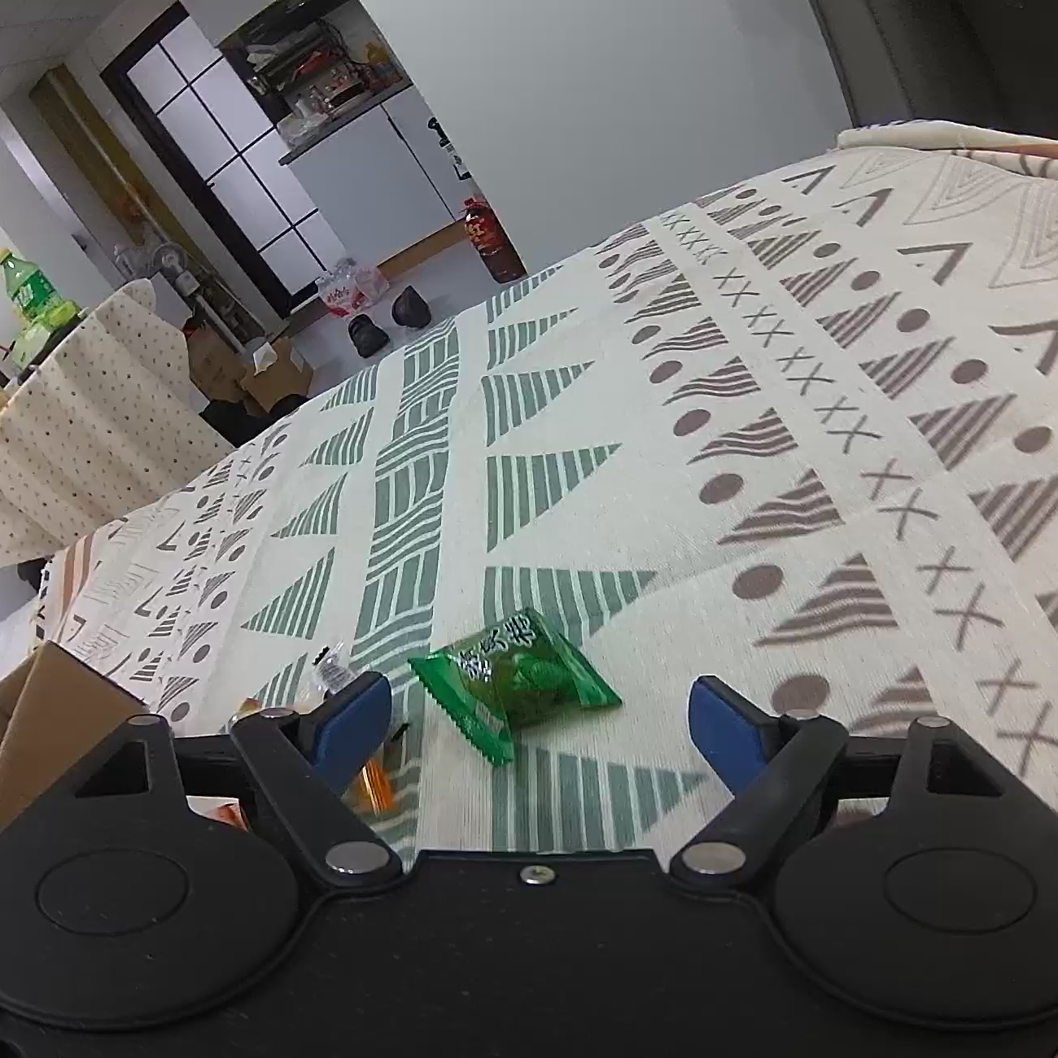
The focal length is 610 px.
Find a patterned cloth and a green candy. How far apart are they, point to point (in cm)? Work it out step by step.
Patterned cloth: pixel (102, 431), depth ≈ 72.8 cm
Green candy: pixel (518, 674), depth ≈ 18.8 cm
Difference in the image plane ≈ 67.4 cm
Depth difference = 72.8 − 18.8 = 54.0 cm
Straight-line distance = √(difference in the image plane² + depth difference²) = √(67.4² + 54.0²) = 86.4 cm
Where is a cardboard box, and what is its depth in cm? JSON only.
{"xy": [52, 710], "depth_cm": 21.7}
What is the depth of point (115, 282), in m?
2.152
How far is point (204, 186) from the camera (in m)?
2.448
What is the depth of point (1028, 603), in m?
0.136
